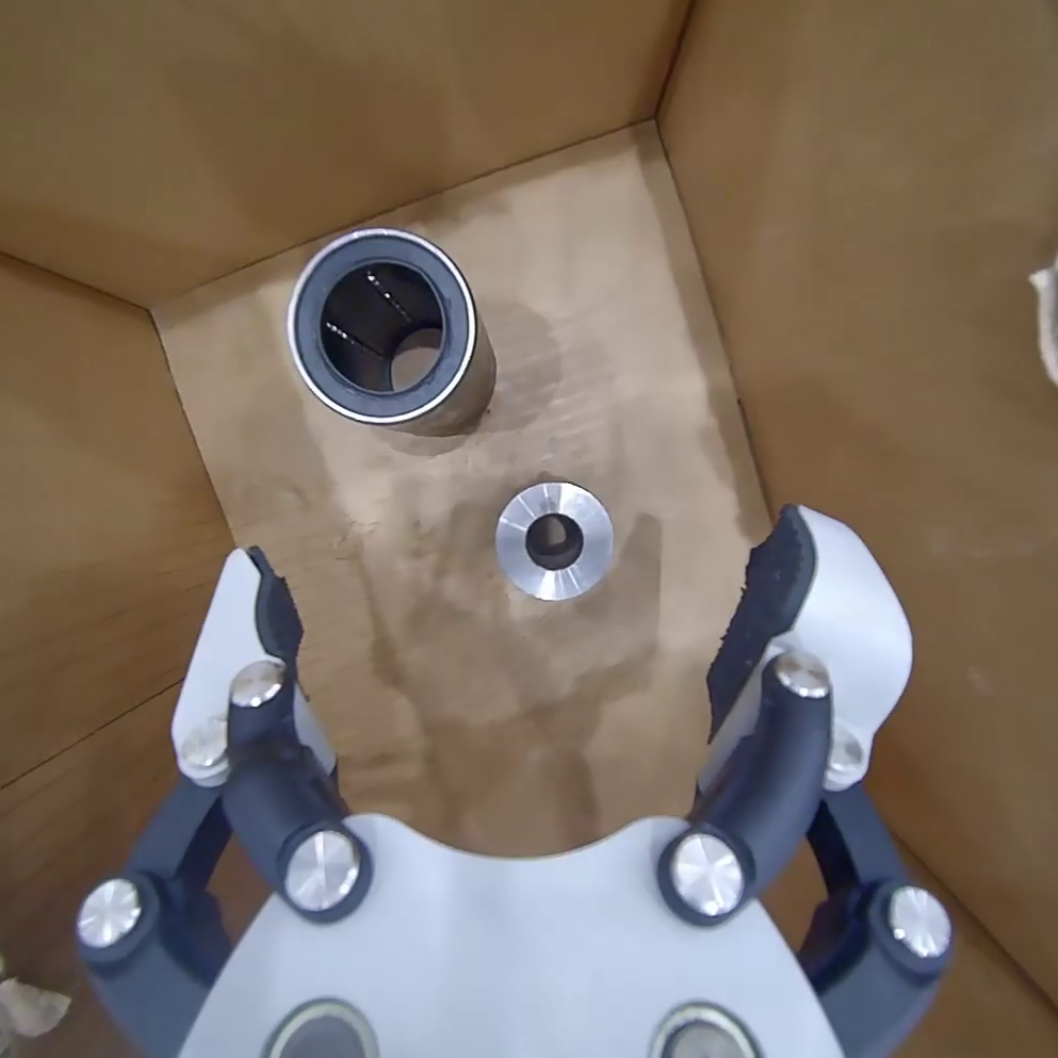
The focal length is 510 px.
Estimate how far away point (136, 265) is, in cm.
17.1
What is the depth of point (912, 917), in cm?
6.0
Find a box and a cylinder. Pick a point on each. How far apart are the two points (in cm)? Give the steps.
Box: at (513, 86), depth: about 15.0 cm
Cylinder: at (456, 334), depth: about 13.4 cm
Difference across the image: about 8.5 cm
Depth difference = 15.0 - 13.4 = 1.6 cm
Total distance = sqrt(difference across the image^2 + depth difference^2) = sqrt(8.5^2 + 1.6^2) = 8.6 cm
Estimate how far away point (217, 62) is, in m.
0.11
